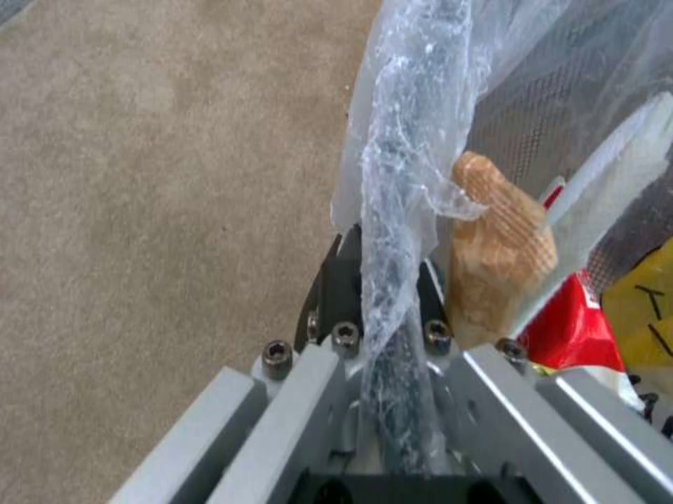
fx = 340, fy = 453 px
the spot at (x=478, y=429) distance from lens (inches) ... 3.2
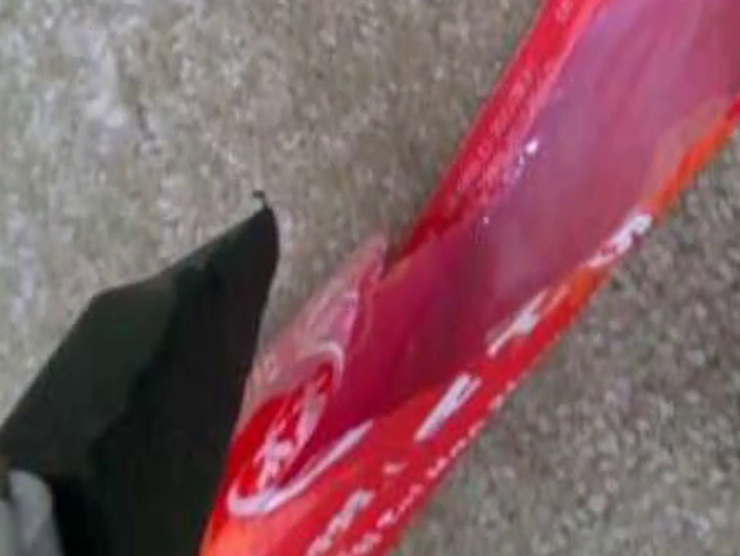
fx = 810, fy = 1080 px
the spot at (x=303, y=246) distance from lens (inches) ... 7.3
